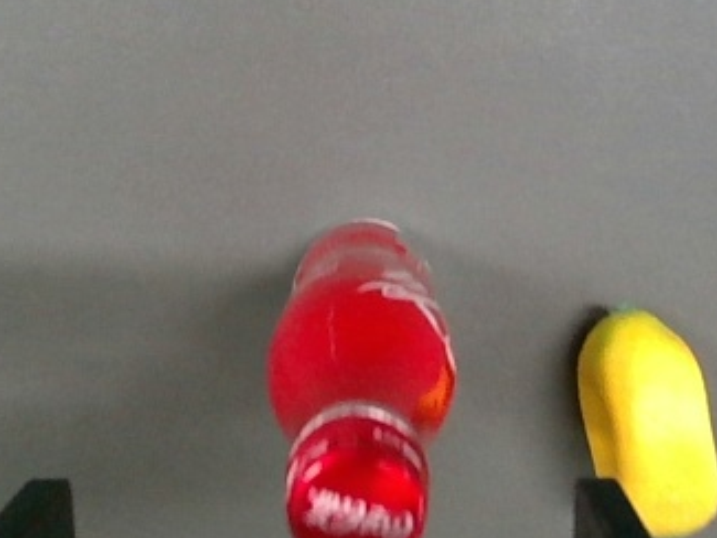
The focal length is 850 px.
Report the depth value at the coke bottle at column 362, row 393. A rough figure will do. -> 187 mm
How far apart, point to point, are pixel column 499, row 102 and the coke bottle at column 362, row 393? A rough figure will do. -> 175 mm
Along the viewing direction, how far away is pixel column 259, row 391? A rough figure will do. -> 351 mm
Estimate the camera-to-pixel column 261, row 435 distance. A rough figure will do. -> 355 mm
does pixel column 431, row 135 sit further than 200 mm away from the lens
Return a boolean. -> true
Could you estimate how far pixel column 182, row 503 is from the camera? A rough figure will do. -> 362 mm
